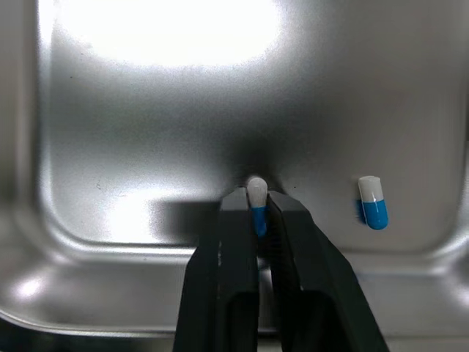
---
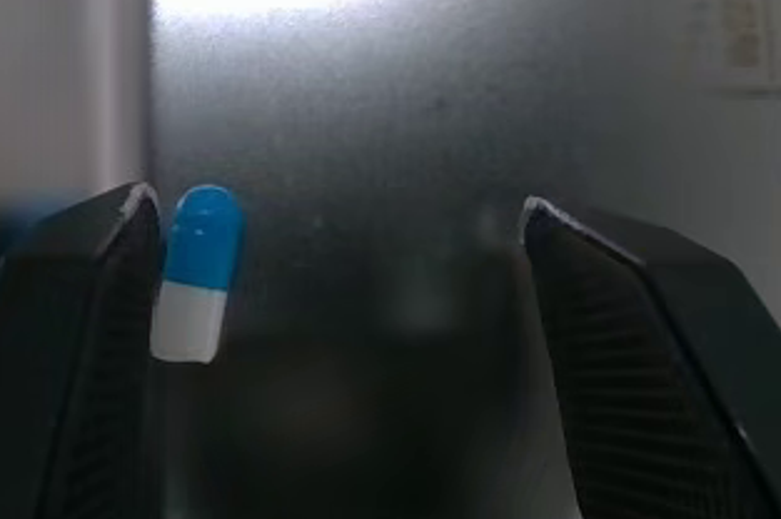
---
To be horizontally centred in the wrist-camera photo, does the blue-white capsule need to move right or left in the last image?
right
